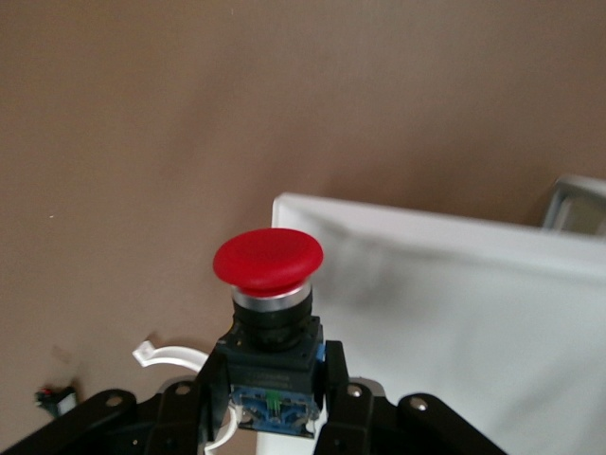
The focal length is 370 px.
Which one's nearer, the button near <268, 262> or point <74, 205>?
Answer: the button near <268, 262>
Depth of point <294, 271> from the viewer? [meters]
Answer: 0.122 meters
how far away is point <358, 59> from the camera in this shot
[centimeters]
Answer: 33.1 centimeters
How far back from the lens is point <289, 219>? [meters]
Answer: 0.220 meters
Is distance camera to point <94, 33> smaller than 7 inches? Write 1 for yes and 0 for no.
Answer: 0
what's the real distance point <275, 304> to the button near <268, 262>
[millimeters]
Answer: 15 millimeters
